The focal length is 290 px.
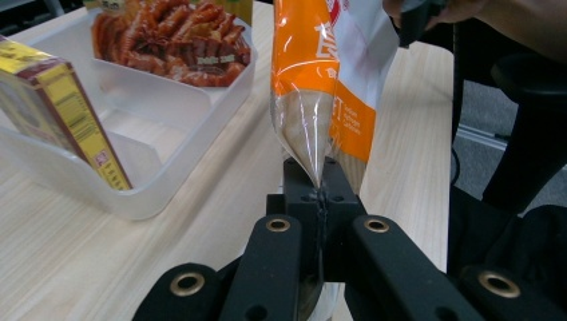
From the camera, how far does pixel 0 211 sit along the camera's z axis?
9.13 inches

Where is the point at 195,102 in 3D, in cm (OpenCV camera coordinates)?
(-8.0, -5.4, 26.6)

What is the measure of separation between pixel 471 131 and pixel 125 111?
4.755 ft

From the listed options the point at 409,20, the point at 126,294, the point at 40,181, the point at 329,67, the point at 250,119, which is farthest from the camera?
the point at 250,119

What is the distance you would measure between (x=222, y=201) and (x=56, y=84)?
14.2cm

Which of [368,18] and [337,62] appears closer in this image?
[337,62]

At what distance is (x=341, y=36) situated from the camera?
13.9 cm

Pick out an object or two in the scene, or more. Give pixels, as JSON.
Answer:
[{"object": "clear plastic tray", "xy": [153, 194]}]

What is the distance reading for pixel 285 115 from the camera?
0.10 m

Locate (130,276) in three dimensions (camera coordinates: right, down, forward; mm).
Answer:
(-110, 83, 208)

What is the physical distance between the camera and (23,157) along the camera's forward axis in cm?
19.7

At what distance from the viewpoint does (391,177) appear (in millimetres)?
287

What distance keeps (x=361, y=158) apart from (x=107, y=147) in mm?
176

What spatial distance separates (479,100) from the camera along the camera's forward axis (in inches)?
58.53

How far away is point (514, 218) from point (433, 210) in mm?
167

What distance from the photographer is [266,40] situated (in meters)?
0.45

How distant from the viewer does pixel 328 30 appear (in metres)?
0.10

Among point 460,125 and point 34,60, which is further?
point 460,125
